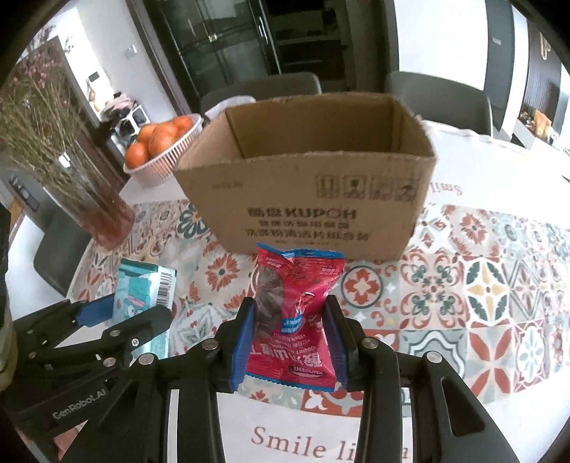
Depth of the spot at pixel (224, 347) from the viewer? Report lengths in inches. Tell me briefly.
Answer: The camera is separated from the spot at pixel (224, 347) by 3.0 in.
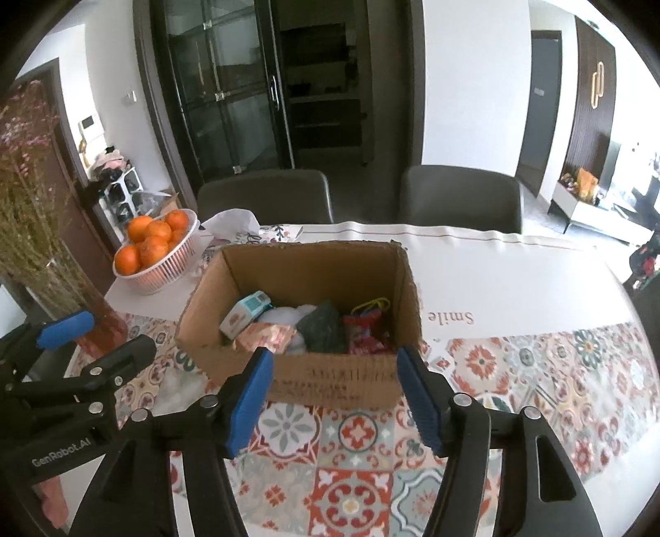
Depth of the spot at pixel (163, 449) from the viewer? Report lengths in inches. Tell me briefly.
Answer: The camera is separated from the spot at pixel (163, 449) by 2.4 in.
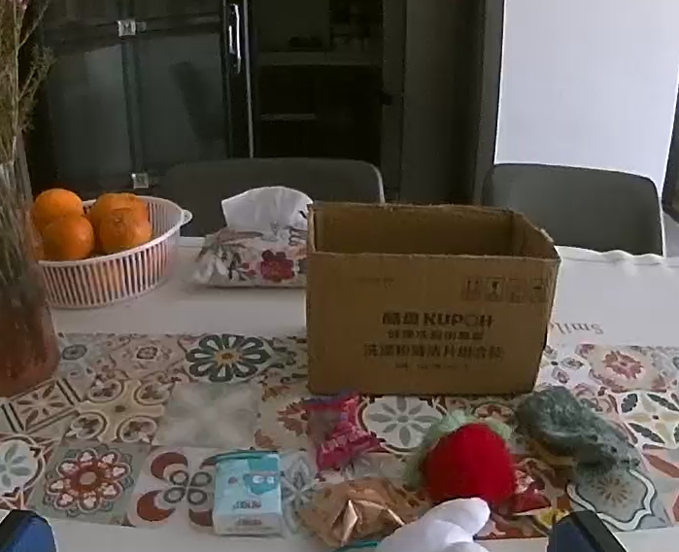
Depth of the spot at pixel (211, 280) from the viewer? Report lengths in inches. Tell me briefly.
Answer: The camera is separated from the spot at pixel (211, 280) by 30.7 in.
